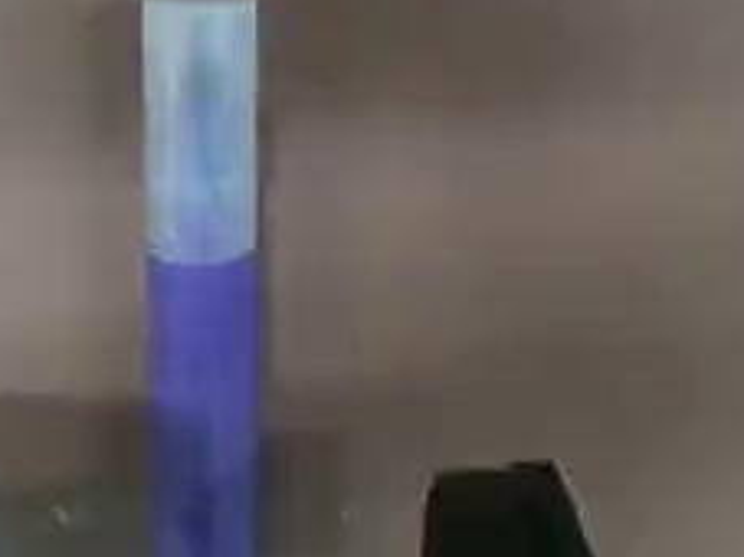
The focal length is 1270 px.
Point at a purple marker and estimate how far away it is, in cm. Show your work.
Pixel: (195, 34)
Edges: (153, 411), (258, 410)
Apparent span = √((258 − 153)² + (411 − 410)²) = 105 px
Real span ≈ 1.5 cm
Depth = focal length × real span / apparent span = 1270 × 1.5 / 105 = 18.1 cm
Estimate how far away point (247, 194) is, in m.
0.17
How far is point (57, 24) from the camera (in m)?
0.17
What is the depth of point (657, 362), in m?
0.18
